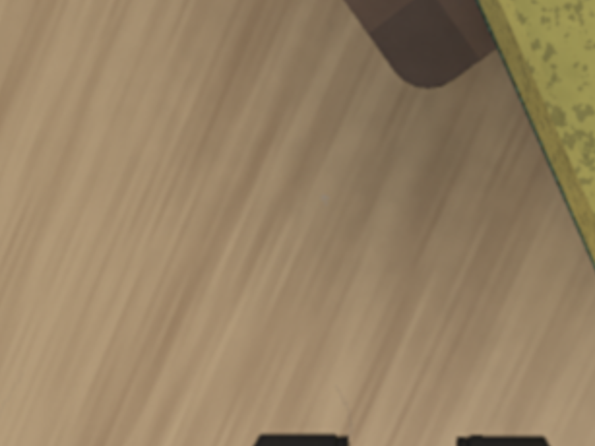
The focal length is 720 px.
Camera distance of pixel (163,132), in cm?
20.7 centimetres
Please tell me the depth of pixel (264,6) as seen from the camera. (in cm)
20.1 centimetres
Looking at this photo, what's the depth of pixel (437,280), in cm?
18.3 centimetres
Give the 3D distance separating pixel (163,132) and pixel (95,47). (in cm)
3.0 centimetres
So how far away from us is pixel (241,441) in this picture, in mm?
195 millimetres
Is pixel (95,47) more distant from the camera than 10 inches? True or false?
false
